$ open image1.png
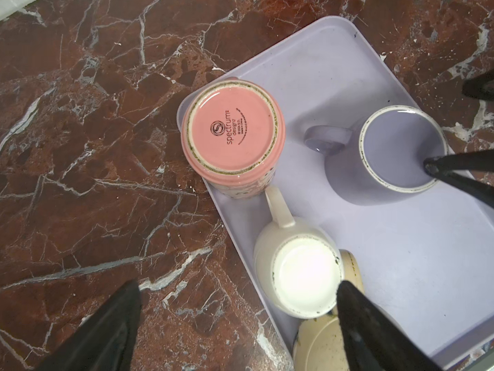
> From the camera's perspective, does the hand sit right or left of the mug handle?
left
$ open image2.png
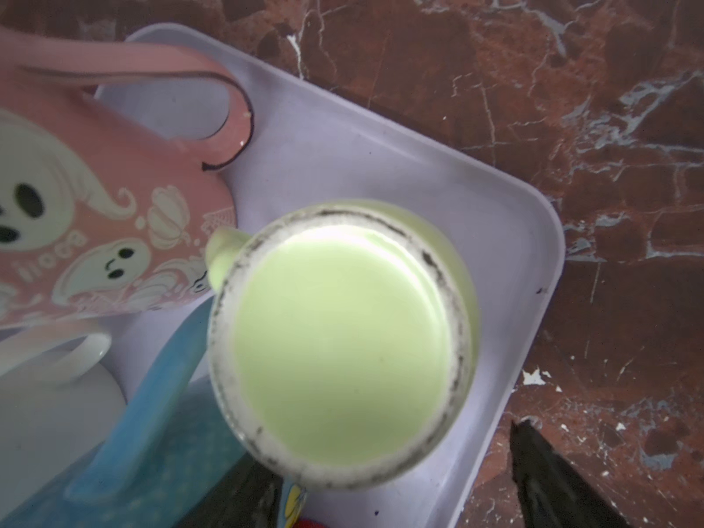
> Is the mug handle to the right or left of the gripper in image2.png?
left
